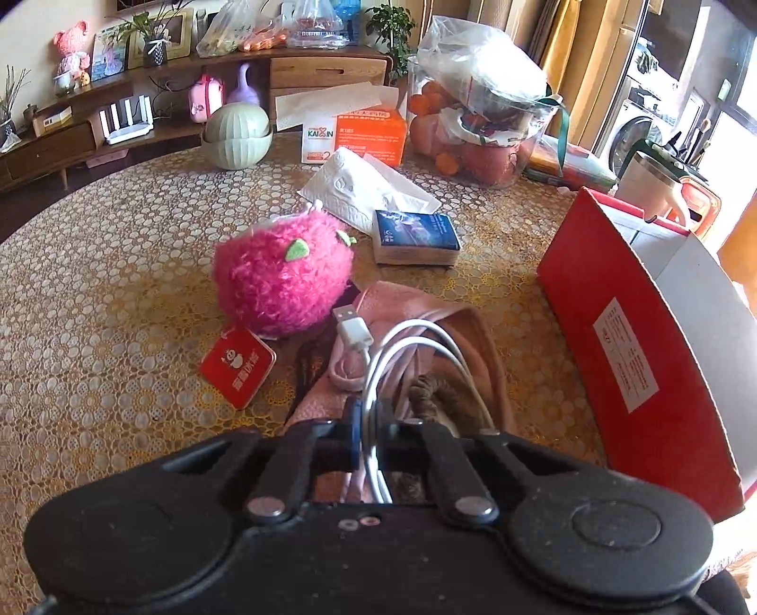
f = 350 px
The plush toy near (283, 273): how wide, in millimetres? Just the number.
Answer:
91
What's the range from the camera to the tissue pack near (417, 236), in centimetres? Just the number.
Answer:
29.9
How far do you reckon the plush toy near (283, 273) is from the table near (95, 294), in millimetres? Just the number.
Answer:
212
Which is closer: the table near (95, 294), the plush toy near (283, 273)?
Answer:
plush toy
